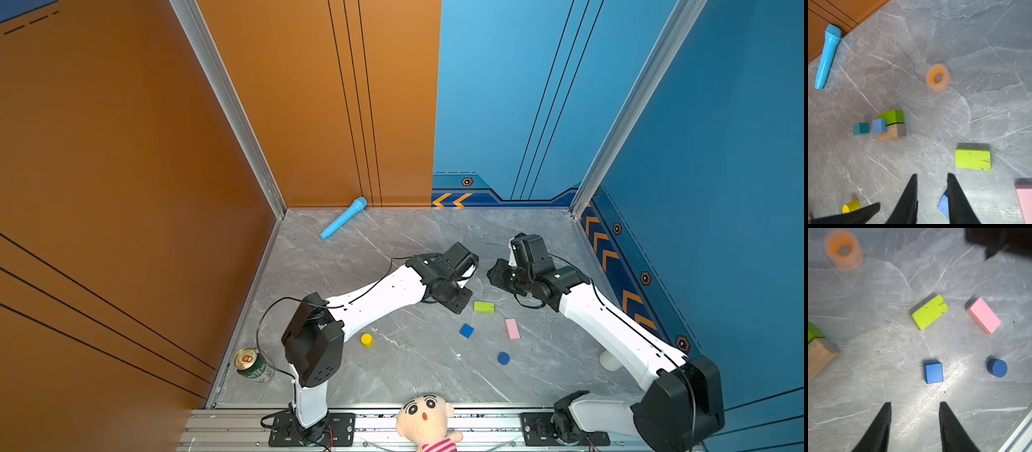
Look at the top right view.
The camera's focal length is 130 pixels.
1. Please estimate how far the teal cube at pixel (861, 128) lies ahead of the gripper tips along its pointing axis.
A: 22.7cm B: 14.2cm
A
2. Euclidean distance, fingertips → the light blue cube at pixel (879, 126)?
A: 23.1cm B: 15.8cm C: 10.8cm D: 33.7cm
A
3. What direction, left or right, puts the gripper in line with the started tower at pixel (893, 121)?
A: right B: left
B
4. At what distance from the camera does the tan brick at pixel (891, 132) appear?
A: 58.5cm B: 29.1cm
B
